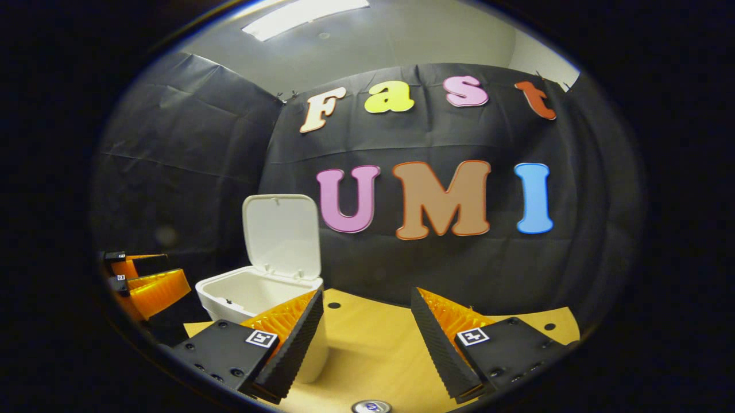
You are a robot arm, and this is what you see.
> Could you tell me how far apart the spot at pixel (307, 162) and the spot at pixel (346, 148) really are?
A: 14.6 cm
B: 21.2 cm
B
> Checking: how far is the spot at pixel (365, 315) from my camera right now?
A: 33.9 cm
B: 110.4 cm
C: 61.2 cm
C
> how far away is the spot at pixel (307, 162) from the camera in this shot
A: 163.0 cm
B: 314.4 cm
C: 84.6 cm
D: 606.3 cm
C
> Say how far the spot at pixel (204, 248) is from the spot at pixel (362, 279).
A: 101.4 cm
B: 50.0 cm
C: 205.6 cm
D: 24.7 cm
A
